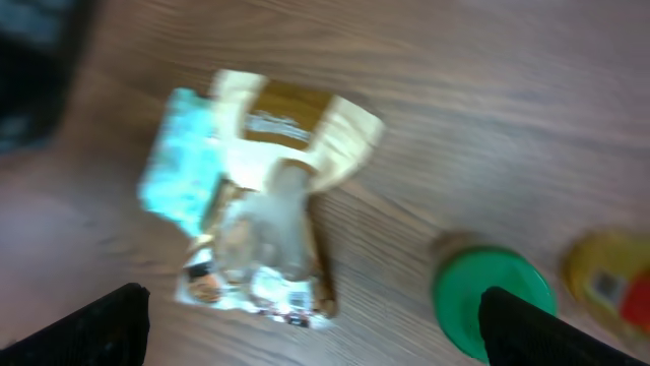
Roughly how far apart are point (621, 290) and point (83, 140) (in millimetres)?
504

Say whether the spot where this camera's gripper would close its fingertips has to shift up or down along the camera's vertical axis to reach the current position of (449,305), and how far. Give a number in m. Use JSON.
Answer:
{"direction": "down", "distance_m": 0.038}

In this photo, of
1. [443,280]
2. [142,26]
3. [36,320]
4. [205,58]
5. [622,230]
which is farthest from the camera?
[36,320]

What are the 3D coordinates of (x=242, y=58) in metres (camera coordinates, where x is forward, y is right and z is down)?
(0.328, -0.080, -0.123)

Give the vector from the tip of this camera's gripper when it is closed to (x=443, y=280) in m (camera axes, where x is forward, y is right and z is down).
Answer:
(0.102, 0.073, 0.024)

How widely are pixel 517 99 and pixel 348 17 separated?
0.160 m

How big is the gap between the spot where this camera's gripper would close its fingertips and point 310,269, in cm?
17.1

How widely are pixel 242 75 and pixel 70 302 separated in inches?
13.65

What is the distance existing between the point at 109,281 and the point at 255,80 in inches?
11.34

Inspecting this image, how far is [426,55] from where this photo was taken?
0.914 feet

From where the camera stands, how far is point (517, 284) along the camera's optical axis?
0.185 m

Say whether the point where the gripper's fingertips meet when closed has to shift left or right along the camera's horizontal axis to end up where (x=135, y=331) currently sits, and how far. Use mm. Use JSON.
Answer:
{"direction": "left", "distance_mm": 51}

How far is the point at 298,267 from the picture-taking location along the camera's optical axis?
0.828 feet

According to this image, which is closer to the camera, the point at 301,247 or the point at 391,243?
the point at 301,247

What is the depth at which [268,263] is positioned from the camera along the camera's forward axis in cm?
27.5

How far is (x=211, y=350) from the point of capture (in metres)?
0.336

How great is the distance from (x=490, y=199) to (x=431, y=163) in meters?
0.054

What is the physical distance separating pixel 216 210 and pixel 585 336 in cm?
28.9

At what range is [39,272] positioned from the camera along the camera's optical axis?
1.334 ft

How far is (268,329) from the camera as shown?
1.043ft

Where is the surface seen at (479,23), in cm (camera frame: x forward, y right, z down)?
(26.7, 12.9, -12.9)

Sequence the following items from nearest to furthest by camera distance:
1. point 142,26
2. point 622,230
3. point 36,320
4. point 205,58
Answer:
point 622,230 → point 205,58 → point 142,26 → point 36,320

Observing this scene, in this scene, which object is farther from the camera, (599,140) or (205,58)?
(205,58)

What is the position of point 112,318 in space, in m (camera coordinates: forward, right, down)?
(0.079, -0.051, 0.033)

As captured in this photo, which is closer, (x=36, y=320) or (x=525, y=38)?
(x=525, y=38)

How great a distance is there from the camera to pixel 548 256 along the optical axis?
25.2 centimetres

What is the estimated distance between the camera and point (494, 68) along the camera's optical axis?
264mm
